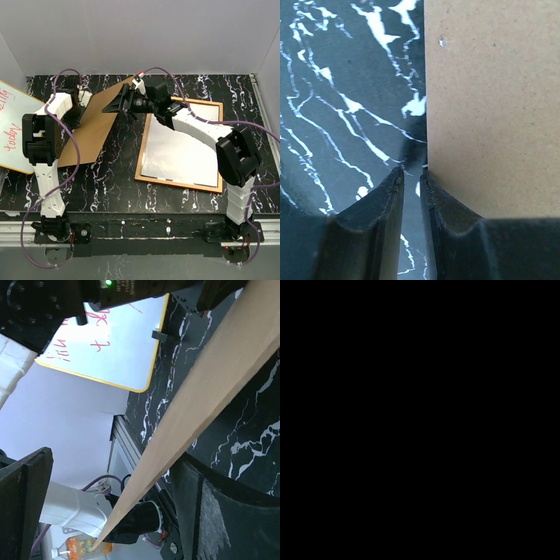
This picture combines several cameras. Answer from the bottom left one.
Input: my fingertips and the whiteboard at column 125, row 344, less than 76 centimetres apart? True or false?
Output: True
